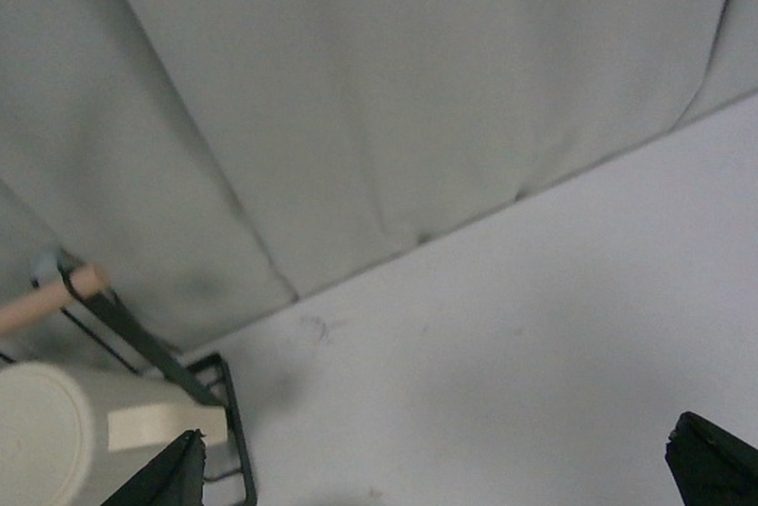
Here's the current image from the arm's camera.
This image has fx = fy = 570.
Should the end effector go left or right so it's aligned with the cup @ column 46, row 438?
left
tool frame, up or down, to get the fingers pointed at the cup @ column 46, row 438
down
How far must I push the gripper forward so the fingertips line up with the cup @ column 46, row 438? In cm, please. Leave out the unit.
10.7
